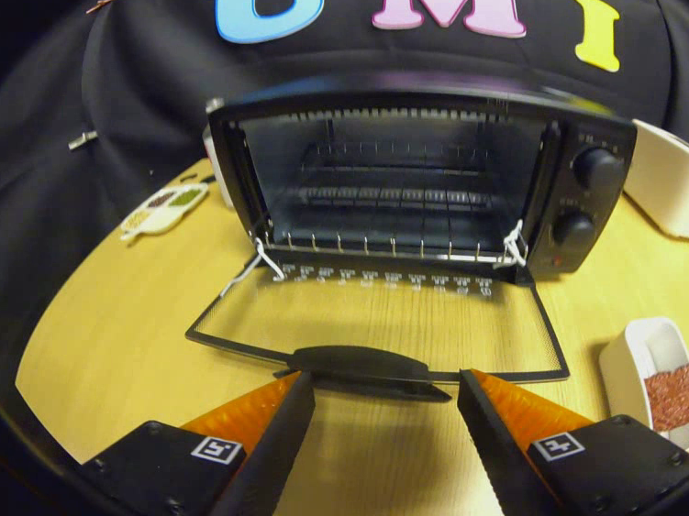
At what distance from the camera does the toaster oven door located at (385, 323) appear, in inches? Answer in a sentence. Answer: Relative to the camera, the toaster oven door located at (385, 323) sits at a depth of 9.7 in.
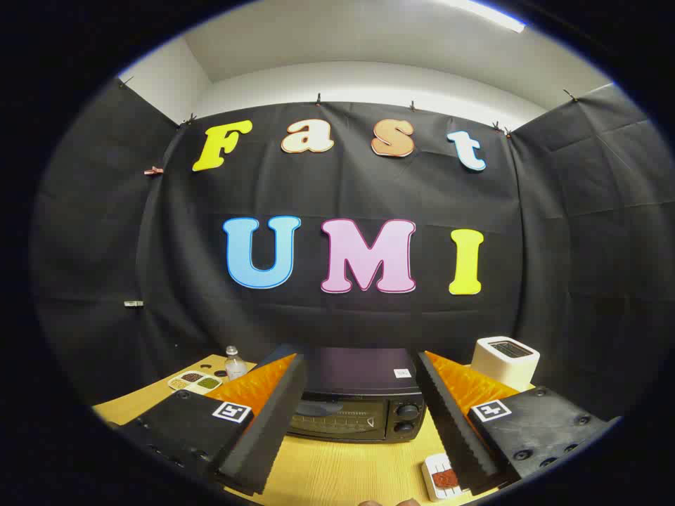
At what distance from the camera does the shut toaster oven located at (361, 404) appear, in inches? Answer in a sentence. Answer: Relative to the camera, the shut toaster oven located at (361, 404) sits at a depth of 11.1 in.
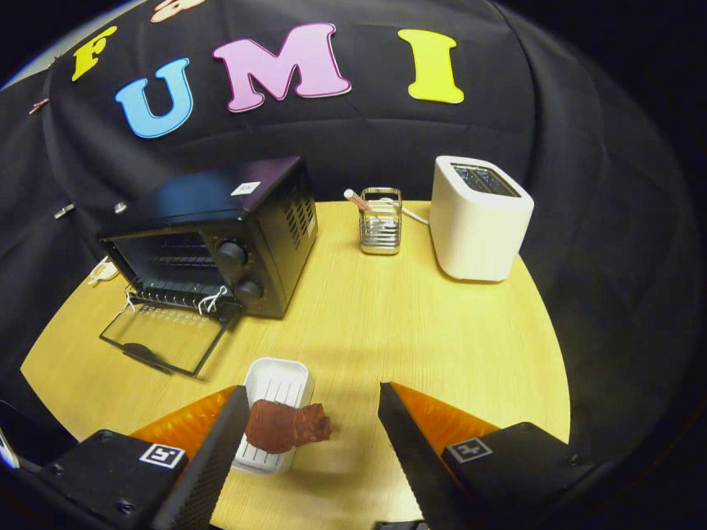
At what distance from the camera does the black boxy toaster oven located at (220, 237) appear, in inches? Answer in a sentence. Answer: Relative to the camera, the black boxy toaster oven located at (220, 237) sits at a depth of 10.9 in.
